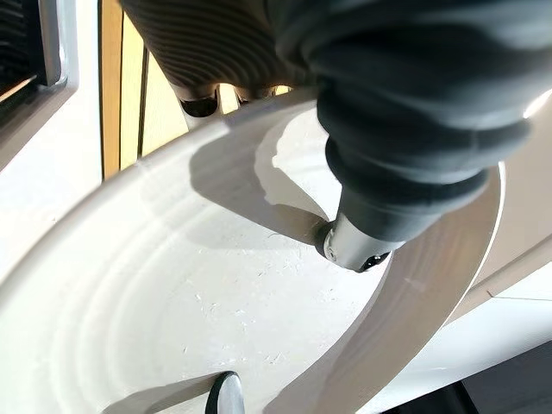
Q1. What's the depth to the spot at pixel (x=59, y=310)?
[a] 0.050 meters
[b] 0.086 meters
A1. b

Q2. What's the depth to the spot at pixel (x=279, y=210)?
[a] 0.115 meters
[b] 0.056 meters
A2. a

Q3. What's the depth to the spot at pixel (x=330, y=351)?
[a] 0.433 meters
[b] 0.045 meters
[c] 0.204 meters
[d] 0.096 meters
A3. c

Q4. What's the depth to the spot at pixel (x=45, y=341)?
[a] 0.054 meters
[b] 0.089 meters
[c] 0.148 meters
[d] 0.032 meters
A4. b

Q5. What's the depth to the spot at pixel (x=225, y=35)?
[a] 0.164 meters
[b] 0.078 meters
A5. b

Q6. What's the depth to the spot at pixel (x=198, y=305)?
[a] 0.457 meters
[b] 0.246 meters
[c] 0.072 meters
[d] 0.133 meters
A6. d

